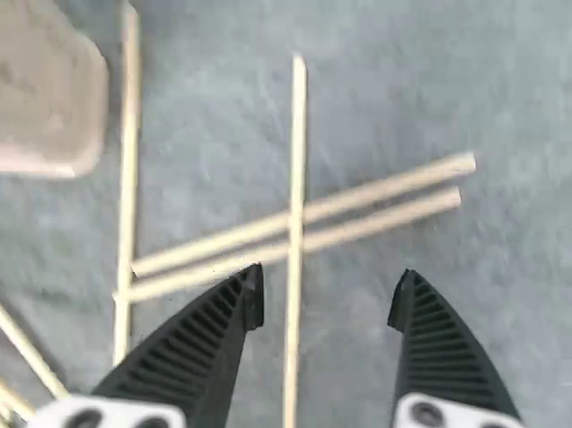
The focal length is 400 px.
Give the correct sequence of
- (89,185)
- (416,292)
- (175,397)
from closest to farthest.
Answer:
(175,397) → (416,292) → (89,185)

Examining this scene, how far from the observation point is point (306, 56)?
22.4 cm

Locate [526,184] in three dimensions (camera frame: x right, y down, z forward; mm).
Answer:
(138, -17, 230)

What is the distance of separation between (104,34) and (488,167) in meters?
0.22

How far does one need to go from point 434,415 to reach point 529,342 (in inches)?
7.46

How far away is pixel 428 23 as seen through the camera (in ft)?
0.76

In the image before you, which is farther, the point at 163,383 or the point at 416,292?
the point at 416,292

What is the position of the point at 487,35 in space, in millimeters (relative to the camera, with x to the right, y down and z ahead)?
(116, -103, 232)

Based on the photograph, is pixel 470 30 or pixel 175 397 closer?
pixel 175 397

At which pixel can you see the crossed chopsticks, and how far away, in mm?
(295, 223), 216 mm

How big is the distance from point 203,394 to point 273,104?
0.17 meters

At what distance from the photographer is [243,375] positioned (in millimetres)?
213

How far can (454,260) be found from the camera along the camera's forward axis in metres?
0.22

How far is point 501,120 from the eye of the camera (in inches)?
9.07

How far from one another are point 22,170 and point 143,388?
0.17 m

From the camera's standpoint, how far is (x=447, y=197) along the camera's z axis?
223mm

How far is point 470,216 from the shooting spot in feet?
0.74

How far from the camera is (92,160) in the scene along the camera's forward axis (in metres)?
0.21
